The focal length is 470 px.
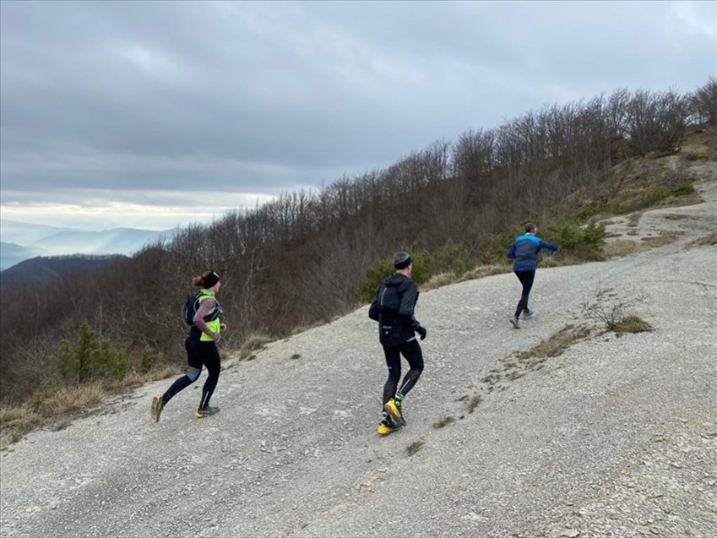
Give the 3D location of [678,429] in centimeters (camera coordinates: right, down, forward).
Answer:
(293, 147, 430)

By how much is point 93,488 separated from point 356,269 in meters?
32.0

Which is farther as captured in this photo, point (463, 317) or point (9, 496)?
point (463, 317)

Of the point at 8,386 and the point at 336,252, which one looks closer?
the point at 8,386

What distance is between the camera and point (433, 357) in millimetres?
8663

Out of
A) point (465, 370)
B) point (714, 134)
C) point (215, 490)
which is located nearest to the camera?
point (215, 490)

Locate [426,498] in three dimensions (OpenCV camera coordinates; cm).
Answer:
(59, 202, 413)

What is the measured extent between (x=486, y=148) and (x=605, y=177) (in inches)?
1243

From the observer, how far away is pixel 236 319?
29366 mm

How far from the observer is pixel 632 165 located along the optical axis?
39.5m

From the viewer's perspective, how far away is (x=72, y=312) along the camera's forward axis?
239 feet

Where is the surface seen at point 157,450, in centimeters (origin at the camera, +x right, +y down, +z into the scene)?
(-266, 240, 622)

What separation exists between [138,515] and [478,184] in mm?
62408

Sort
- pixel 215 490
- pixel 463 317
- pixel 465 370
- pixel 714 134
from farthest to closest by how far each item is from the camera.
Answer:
pixel 714 134
pixel 463 317
pixel 465 370
pixel 215 490

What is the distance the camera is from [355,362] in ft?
28.9

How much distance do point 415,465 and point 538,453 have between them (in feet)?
3.90

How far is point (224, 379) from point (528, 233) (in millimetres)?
6622

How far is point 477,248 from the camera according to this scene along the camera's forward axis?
26088 millimetres

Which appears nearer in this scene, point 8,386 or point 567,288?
point 567,288

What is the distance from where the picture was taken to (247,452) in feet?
19.6

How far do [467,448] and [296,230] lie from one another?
76290 mm

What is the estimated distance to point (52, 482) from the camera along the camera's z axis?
19.3 ft

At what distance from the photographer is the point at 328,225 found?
257 feet
